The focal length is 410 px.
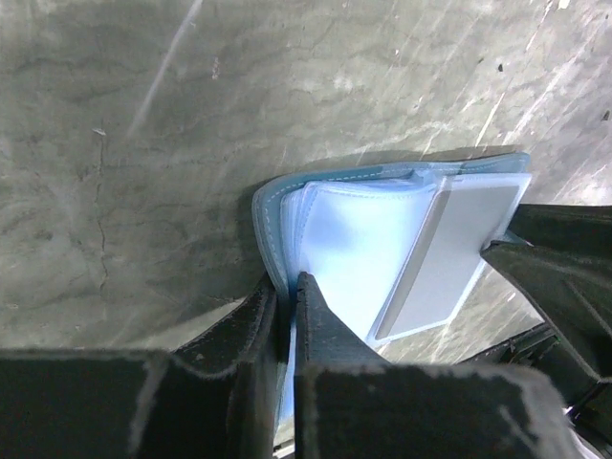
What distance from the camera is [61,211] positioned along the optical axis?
0.10 meters

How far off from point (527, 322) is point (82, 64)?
0.46m

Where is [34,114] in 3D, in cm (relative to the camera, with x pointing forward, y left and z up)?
(8.1, 5.4, 2.3)

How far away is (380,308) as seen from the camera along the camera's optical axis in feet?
0.64

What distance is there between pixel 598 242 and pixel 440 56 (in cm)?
12.4

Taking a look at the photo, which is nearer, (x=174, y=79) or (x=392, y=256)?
(x=174, y=79)

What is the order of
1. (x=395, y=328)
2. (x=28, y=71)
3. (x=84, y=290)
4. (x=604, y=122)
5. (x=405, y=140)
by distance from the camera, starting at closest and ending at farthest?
(x=28, y=71), (x=84, y=290), (x=405, y=140), (x=395, y=328), (x=604, y=122)

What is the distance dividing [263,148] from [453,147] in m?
0.09

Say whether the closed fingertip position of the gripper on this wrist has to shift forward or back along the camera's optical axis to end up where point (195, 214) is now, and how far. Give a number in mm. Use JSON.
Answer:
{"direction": "back", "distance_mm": 32}

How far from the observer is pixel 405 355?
0.28 metres

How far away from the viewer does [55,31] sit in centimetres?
7.6

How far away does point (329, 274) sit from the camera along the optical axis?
0.16 m

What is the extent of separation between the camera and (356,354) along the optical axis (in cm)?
7.7

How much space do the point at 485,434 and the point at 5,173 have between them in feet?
0.32

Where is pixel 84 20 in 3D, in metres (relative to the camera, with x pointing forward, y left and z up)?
(0.077, 0.042, 0.039)

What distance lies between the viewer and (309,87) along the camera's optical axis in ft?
0.37

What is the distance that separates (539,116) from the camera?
0.640ft

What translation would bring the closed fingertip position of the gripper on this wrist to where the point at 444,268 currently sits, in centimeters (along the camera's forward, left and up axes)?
(5.5, -7.4, -0.1)

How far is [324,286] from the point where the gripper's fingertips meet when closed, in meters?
0.02

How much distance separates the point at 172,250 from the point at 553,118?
7.57 inches

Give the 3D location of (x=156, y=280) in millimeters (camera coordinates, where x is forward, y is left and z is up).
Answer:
(122, 44, -15)

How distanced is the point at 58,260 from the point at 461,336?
11.78 inches

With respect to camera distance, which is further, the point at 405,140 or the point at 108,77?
the point at 405,140

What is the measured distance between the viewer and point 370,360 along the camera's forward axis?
0.07 metres

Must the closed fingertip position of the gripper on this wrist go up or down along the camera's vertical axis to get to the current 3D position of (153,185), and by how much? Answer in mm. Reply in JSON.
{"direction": "up", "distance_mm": 29}

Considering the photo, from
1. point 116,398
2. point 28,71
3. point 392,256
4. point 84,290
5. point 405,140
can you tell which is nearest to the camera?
point 116,398
